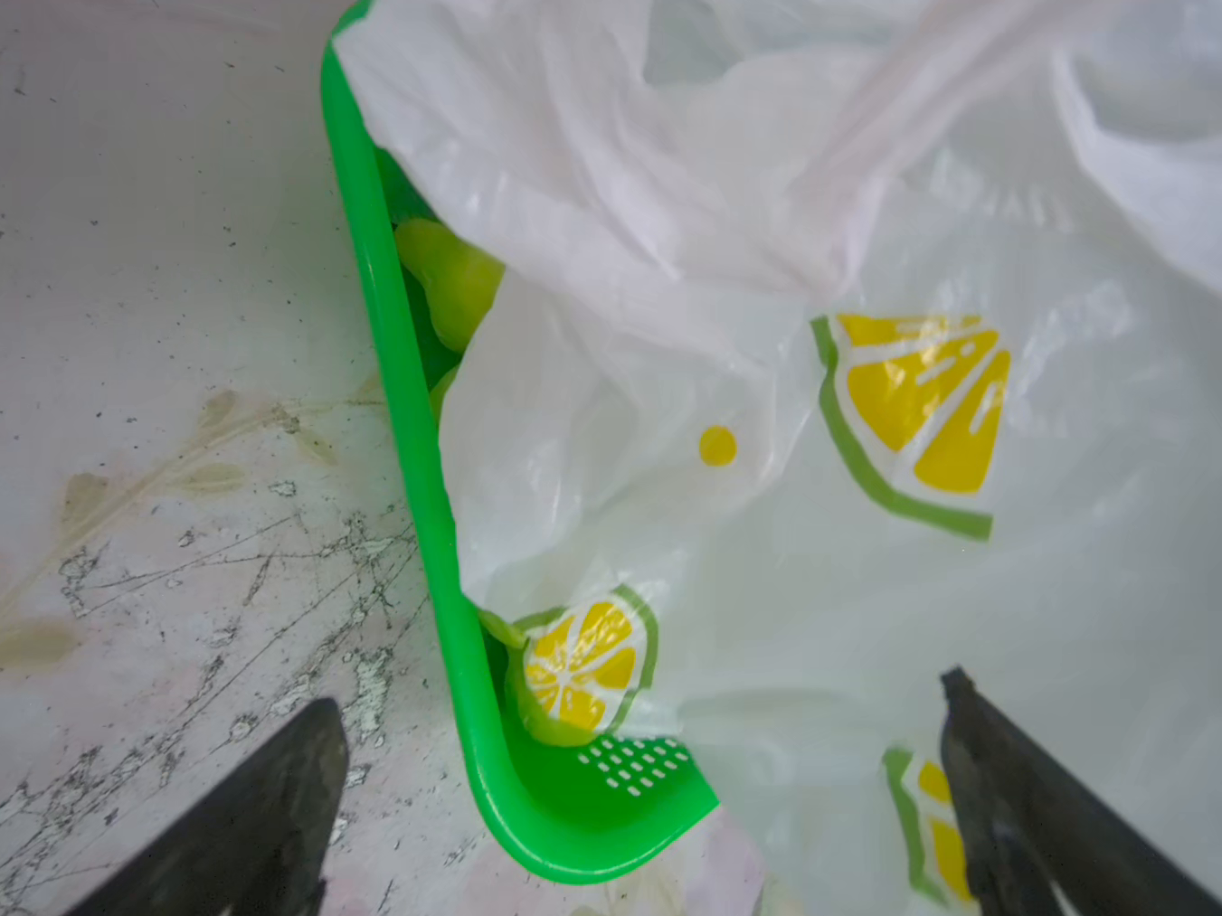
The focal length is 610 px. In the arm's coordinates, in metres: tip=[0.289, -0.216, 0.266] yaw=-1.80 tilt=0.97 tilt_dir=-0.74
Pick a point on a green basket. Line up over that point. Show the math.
Green basket: at (582, 810)
Spot straight below the gripper: (334, 653)
Offset right in the picture ≈ 0.090 m
Offset up in the picture ≈ -0.058 m
Picture right, in the arm's axes = (cos(yaw), sin(yaw)) = (cos(-1.80), sin(-1.80)) = (-0.227, -0.974)
Picture up, in the arm's axes = (-sin(yaw), cos(yaw)) = (0.974, -0.227)
Move = offset right × picture right + offset up × picture up = 0.090 × (-0.227, -0.974) + (-0.058) × (0.974, -0.227) = (-0.077, -0.074) m
Target = tip + move = (0.289, -0.216) + (-0.077, -0.074) = (0.212, -0.290) m
Distance to move = √((-0.077)² + (-0.074)²) = 0.107 m
Already lined up (within 0.02 m)? 0.107 ≥ 0.02, so no
